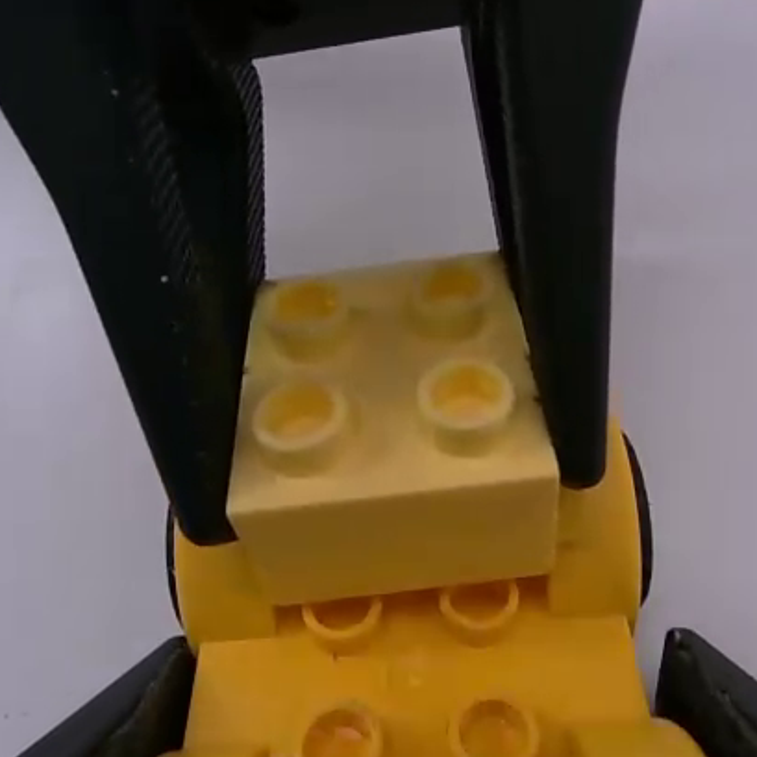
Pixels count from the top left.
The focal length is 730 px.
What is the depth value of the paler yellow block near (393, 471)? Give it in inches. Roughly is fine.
3 in
